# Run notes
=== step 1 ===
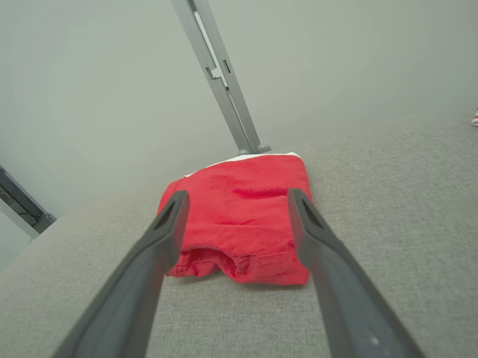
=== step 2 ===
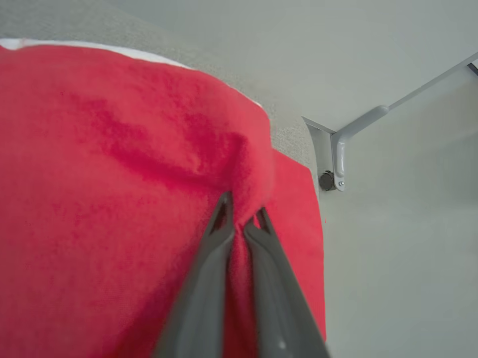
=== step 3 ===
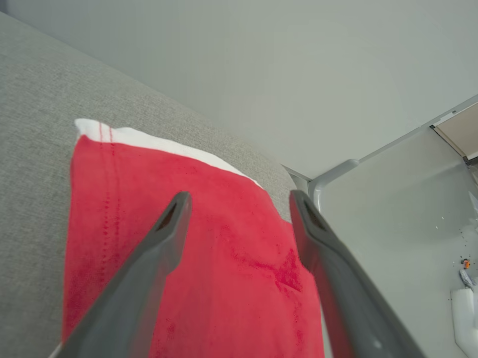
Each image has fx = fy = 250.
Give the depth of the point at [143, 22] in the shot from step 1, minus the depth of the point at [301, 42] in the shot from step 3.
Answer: 136 mm
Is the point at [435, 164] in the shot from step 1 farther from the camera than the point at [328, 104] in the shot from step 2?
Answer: No
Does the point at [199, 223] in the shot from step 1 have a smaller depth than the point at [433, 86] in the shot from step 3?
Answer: Yes
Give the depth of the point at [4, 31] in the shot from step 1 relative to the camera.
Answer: 670 mm
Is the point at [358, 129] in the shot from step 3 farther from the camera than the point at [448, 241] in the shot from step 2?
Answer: No
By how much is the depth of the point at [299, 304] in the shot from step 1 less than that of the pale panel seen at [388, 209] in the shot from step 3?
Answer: 1114 mm
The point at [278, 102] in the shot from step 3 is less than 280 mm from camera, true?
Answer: No
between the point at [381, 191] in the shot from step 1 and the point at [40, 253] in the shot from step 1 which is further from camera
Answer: The point at [40, 253] in the shot from step 1
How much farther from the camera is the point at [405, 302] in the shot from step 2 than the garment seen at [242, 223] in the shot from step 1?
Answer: 600 mm
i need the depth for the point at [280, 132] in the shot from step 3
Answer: 689 mm
